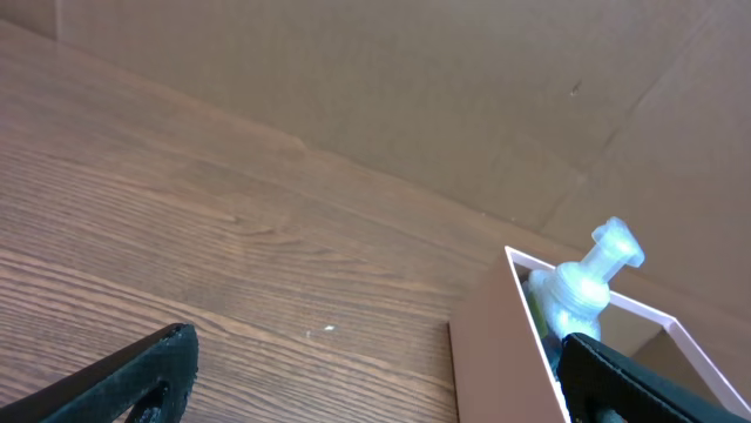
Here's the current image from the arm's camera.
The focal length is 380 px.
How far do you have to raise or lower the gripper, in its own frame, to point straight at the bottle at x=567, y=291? You'd move 10.2 cm down.
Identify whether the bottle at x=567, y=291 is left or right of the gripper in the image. Should be right.
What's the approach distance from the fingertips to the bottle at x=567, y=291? Still 15.4 cm.
